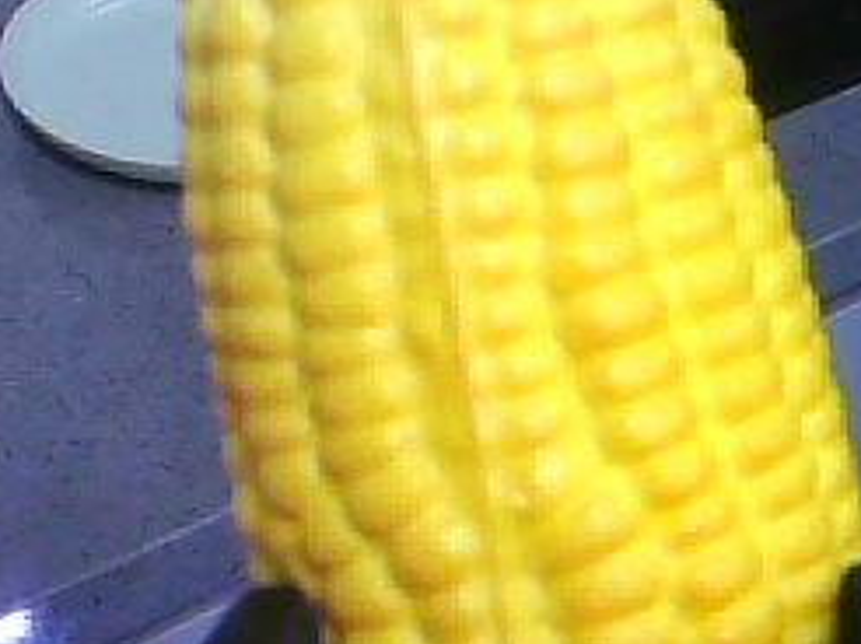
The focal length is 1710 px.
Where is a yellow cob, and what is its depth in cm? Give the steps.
Position in the image: (537, 418)
Opposite edges: (220, 382), (811, 290)
Apparent size = sqrt((811 - 220)**2 + (382 - 290)**2) = 598 px
Actual size ~ 4.2 cm
Depth = focal length * actual size / apparent size = 1710 * 4.2 / 598 = 12.0 cm
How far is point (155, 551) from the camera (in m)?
0.62
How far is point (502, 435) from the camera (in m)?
0.11
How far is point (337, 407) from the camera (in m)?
0.11
